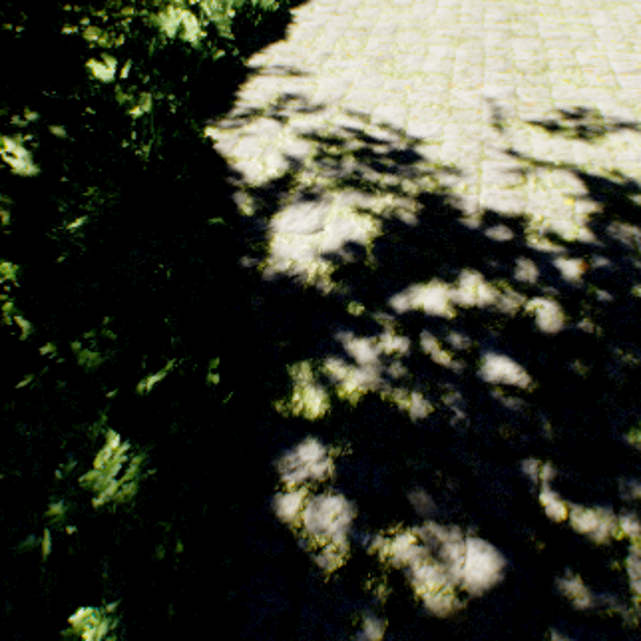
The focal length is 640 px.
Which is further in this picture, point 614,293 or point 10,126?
point 10,126

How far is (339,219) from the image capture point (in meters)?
5.15

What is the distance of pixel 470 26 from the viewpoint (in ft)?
29.0

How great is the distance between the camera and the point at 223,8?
311 inches

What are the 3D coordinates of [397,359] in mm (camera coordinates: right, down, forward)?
(497, 221, 4145)

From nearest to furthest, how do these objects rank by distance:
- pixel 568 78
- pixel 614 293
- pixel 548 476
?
pixel 548 476, pixel 614 293, pixel 568 78

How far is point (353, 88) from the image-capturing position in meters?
7.09

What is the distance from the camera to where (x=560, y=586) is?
3.19m

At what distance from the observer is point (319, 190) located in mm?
5445

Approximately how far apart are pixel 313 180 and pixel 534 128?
241cm

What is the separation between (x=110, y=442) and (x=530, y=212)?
371cm

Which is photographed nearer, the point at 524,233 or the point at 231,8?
the point at 524,233

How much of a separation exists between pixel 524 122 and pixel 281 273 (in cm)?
331

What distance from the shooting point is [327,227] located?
16.7 feet

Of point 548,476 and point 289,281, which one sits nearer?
point 548,476

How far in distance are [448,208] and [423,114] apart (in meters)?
1.80

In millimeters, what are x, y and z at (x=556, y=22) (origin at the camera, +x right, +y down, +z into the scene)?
(3521, -4452, 8921)

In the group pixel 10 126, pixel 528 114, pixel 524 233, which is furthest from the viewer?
pixel 528 114

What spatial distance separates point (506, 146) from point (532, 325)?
237 centimetres

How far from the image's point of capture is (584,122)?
6.27m

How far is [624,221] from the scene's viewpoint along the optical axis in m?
4.98

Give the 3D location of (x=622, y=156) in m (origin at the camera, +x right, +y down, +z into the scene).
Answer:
(2.80, -1.54, 5.69)

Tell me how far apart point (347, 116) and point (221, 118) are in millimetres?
1325
